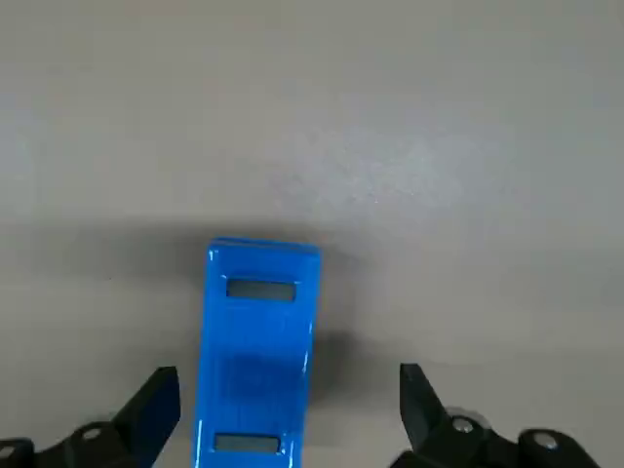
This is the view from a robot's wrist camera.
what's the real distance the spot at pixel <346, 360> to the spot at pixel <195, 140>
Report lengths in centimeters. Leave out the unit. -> 14.0
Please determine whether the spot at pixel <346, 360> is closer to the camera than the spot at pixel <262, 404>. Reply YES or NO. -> NO
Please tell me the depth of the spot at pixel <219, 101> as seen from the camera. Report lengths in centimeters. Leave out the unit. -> 19.3
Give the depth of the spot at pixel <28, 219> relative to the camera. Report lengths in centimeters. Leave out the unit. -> 19.7
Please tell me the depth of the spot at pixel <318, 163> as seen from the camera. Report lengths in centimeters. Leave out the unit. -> 19.6
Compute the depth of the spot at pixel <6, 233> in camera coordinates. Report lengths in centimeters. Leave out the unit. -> 19.8
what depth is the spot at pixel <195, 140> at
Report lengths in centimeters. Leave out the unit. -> 19.5
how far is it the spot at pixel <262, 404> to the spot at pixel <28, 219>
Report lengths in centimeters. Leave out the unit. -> 15.5
